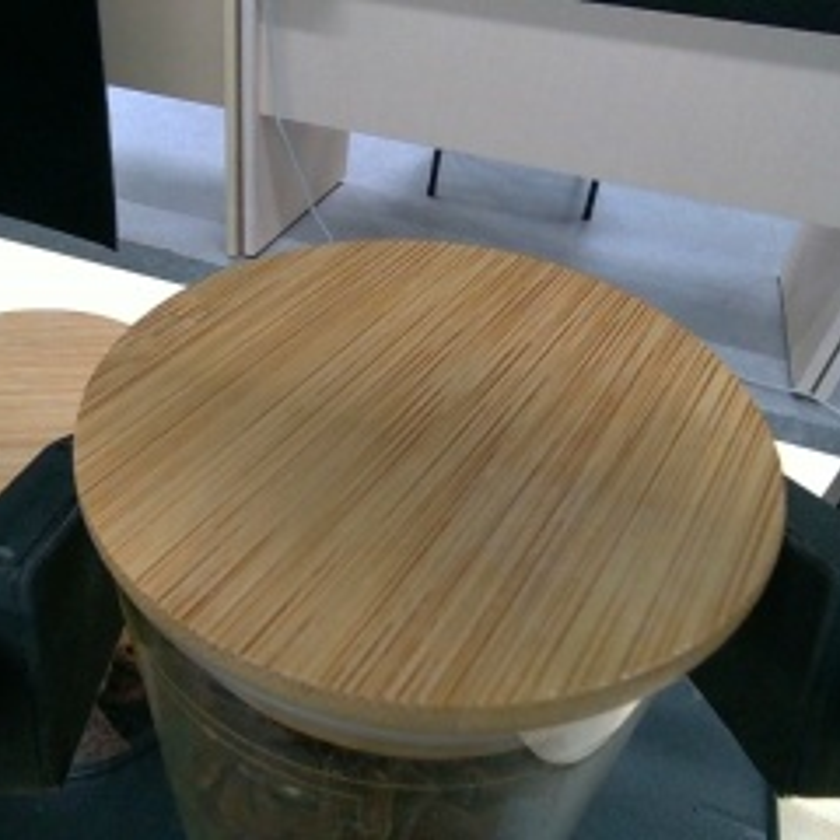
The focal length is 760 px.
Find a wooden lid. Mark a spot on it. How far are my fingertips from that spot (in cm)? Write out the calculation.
Where the fingertips would meet: pixel (374, 465), depth ≈ 11.2 cm
Wooden lid: pixel (432, 481), depth ≈ 5.9 cm
Forward = object depth - fingertip depth = 5.9 - 11.2 = -5.3 cm
Right of the fingertips ≈ 0.0 cm
Down from the fingertips ≈ -0.2 cm
Total distance = √(forward² + right² + down²) = √((-5.3)² + 0.0² + (-0.2)²) = 5.3 cm
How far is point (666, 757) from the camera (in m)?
0.186
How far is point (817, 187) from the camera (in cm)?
123.8
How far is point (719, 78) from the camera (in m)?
1.203
